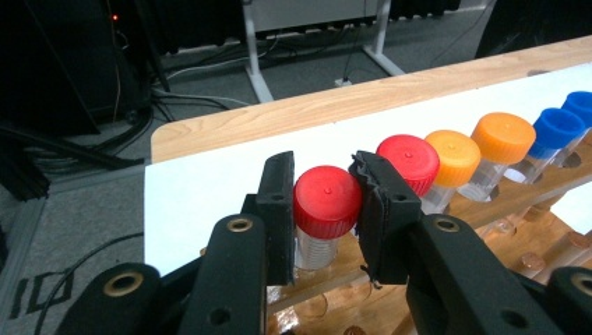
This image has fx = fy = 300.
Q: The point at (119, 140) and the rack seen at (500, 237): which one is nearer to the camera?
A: rack seen at (500, 237)
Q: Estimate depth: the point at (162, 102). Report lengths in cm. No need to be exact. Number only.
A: 154
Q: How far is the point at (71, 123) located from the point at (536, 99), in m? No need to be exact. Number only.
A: 1.42
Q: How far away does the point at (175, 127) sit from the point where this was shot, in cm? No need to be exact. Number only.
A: 37
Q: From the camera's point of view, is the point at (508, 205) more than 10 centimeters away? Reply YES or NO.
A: YES
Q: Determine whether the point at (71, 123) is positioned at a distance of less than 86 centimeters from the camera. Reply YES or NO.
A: NO
